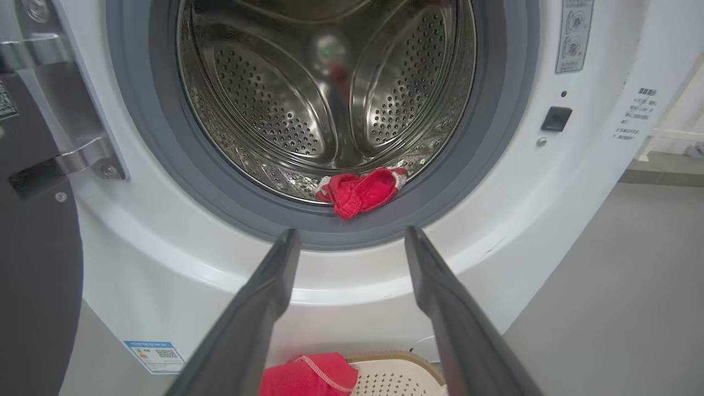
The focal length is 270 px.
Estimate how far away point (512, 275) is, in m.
0.347
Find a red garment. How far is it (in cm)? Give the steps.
Pixel: (359, 192)
Opposite edges: (321, 201), (399, 189)
Apparent span = √((399 − 321)² + (201 − 189)²) = 79 px
Physical span ≈ 10.5 cm
Depth = focal length × physical span / apparent span = 270 × 10.5 / 79 = 35.9 cm
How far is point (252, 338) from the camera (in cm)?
6.6
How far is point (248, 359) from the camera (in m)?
0.063
